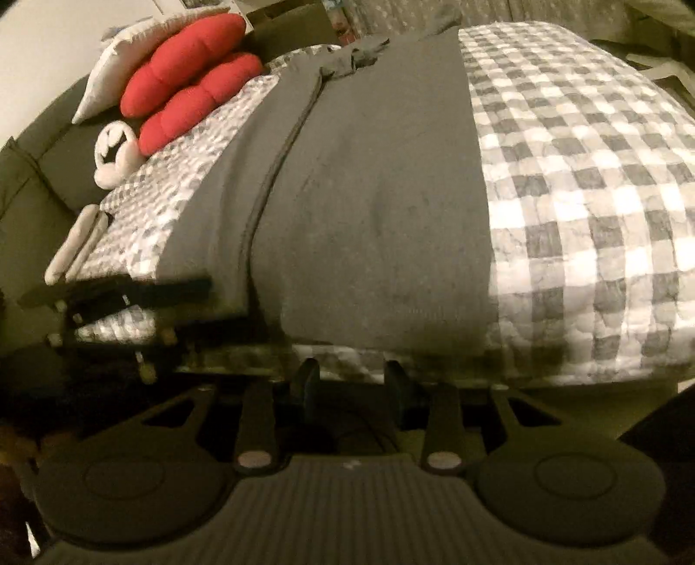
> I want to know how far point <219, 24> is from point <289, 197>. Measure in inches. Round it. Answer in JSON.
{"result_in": 25}
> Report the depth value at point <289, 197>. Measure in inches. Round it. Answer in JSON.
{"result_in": 7}
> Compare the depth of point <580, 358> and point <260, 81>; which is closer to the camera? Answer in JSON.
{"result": "point <580, 358>"}
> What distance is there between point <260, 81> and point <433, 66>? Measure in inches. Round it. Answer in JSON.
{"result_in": 18}
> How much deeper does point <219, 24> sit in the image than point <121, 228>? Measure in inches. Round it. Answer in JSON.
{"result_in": 3}
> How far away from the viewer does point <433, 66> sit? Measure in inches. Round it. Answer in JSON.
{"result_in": 9}
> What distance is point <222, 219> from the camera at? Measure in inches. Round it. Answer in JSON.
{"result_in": 8}
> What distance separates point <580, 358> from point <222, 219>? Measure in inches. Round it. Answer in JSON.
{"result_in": 9}
